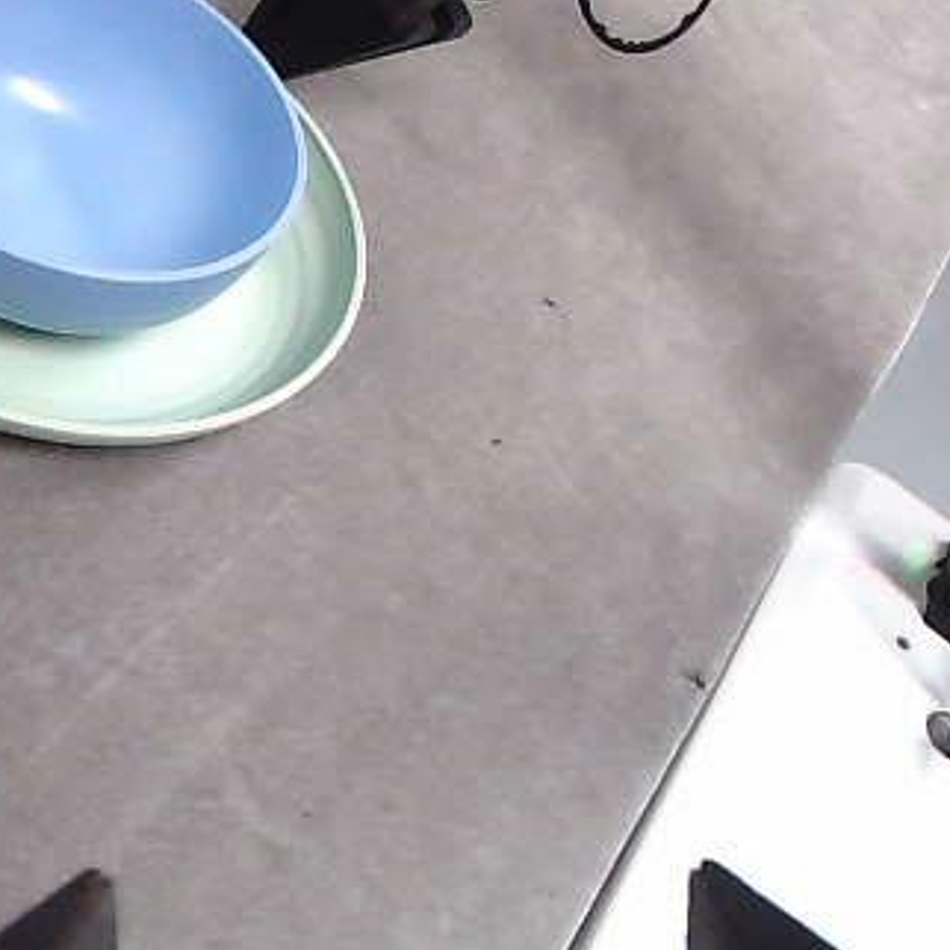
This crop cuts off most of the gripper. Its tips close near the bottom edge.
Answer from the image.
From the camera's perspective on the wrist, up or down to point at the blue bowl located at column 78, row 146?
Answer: Up
